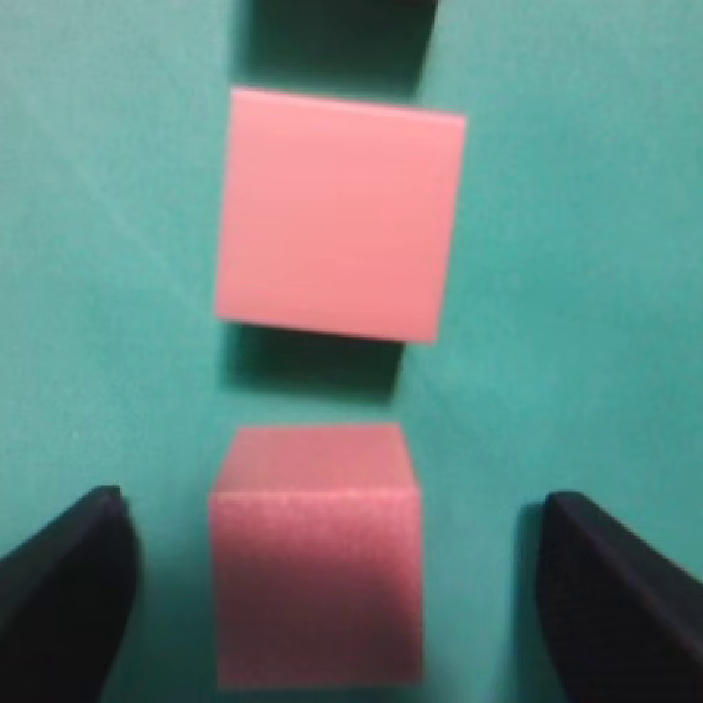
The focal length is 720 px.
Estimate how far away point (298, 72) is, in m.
0.117
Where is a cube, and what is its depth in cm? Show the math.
Pixel: (320, 586)
Endpoints: (213, 559), (420, 554)
Size in pixels = sqrt((420 - 213)^2 + (559 - 554)^2) = 207 px
True size: about 2.9 cm
Depth = focal length * true size / size in pixels = 720 * 2.9 / 207 = 10.1 cm
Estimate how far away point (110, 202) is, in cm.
12.1
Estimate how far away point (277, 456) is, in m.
0.114
